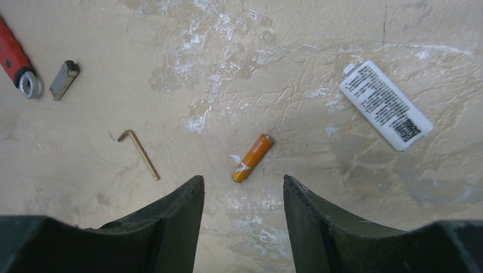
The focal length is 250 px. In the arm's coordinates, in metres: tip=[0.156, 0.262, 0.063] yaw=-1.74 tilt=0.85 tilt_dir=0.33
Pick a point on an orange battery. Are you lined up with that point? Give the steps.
Orange battery: at (263, 143)
Spot straight below the gripper: (272, 169)
Error right in the picture ≈ -0.005 m
Error up in the picture ≈ 0.021 m
Picture right, in the arm's axes = (cos(yaw), sin(yaw)) = (cos(-1.74), sin(-1.74)) = (-0.168, -0.986)
Picture up, in the arm's axes = (-sin(yaw), cos(yaw)) = (0.986, -0.168)
Move = error right × picture right + error up × picture up = -0.005 × (-0.168, -0.986) + 0.021 × (0.986, -0.168) = (0.022, 0.001) m
New position = tip + move = (0.156, 0.262) + (0.022, 0.001) = (0.178, 0.263) m
Distance to move = √(0.022² + 0.001²) = 0.022 m
Lined up (within 0.02 m)? 0.022 ≥ 0.02, so no
